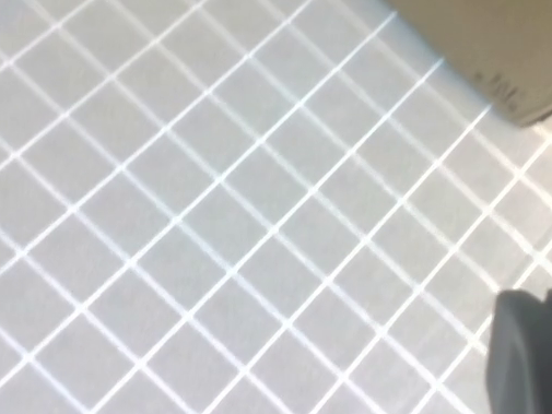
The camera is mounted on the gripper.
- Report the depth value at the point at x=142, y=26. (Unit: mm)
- The depth is 442 mm.
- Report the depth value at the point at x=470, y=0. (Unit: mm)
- The depth is 410 mm.
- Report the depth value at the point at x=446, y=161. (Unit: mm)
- The depth is 458 mm.
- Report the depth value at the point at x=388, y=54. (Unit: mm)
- The depth is 471 mm.
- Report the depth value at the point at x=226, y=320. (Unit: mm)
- The depth is 403 mm.
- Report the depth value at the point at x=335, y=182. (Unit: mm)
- The depth is 439 mm.
